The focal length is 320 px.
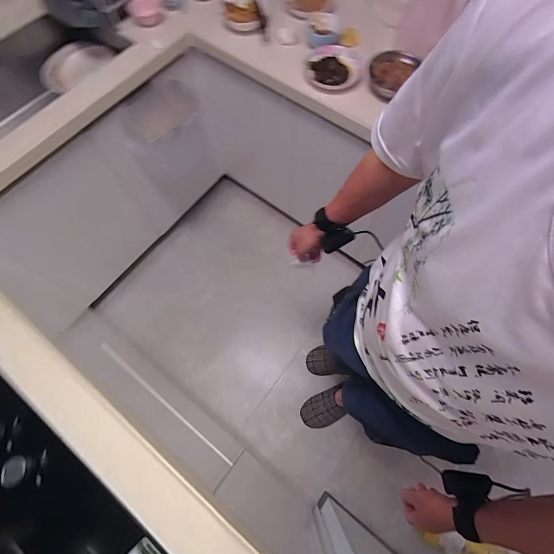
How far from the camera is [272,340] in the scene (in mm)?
1514

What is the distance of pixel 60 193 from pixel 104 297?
21.79 inches

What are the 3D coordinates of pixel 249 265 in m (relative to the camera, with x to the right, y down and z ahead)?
(-0.147, -0.062, 1.682)

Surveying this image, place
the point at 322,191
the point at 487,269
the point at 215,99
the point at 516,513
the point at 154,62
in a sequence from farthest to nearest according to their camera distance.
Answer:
the point at 322,191, the point at 215,99, the point at 154,62, the point at 516,513, the point at 487,269

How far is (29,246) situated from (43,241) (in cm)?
5.2

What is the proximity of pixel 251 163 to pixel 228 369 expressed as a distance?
1.010 meters

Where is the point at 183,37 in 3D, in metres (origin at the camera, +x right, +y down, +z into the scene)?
(-0.309, -0.792, 1.043)

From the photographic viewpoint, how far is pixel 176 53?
1.067 m

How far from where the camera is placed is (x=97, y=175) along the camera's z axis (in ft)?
3.867

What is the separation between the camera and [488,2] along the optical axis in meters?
0.206

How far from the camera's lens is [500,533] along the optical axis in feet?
1.468

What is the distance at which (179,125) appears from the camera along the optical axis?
1.179 metres

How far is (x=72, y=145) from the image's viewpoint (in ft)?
3.349

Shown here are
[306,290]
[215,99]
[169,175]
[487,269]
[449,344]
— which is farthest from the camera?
[306,290]

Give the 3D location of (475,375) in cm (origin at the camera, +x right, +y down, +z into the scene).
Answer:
(18.2, 9.0, 28.9)

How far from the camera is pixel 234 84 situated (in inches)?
45.28

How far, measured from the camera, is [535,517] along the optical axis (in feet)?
1.380

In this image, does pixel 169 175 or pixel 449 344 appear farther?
pixel 169 175

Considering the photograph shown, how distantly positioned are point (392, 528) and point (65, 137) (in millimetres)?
1775

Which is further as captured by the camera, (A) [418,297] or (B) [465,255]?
(A) [418,297]

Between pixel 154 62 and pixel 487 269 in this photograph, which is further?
pixel 154 62

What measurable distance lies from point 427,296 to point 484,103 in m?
0.169

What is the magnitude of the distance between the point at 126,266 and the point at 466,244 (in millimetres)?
1607
